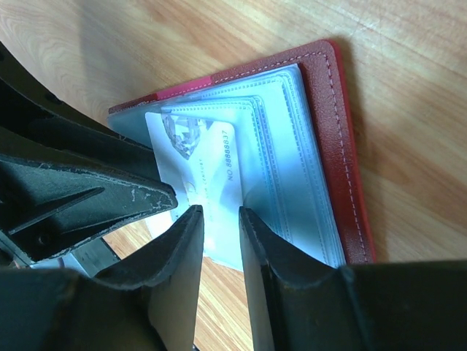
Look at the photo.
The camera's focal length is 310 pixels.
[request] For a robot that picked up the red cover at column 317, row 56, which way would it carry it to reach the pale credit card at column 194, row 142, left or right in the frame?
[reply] Left
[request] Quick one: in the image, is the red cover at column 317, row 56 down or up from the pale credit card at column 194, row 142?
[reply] Up
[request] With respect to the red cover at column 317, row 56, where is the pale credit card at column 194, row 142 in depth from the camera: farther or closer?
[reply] Farther
